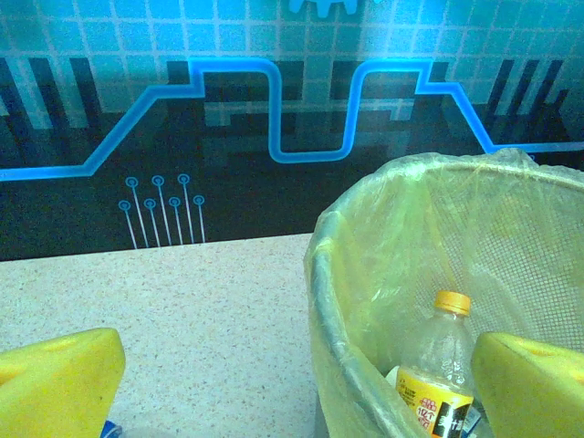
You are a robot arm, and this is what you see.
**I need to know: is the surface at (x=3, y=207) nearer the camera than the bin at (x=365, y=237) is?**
no

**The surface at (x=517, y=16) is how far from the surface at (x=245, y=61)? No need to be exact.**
38 cm

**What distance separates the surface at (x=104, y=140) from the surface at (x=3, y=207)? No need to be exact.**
18 cm

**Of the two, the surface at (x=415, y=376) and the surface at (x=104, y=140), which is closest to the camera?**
the surface at (x=415, y=376)

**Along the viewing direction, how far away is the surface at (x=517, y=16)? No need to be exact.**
49 cm

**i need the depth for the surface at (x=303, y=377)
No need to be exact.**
42 cm

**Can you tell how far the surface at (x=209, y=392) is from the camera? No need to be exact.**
40 cm

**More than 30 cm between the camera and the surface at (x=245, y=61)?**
yes

